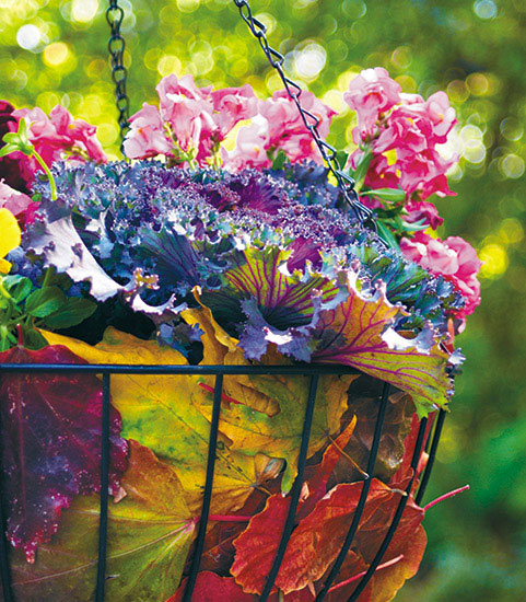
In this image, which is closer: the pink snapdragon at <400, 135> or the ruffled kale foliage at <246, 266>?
That would be the ruffled kale foliage.

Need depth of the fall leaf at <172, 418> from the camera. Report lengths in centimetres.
Looks like 55.4cm.

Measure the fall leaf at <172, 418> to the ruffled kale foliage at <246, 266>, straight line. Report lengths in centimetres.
It's about 9.6cm.

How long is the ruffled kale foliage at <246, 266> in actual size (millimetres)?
My estimate is 254mm.

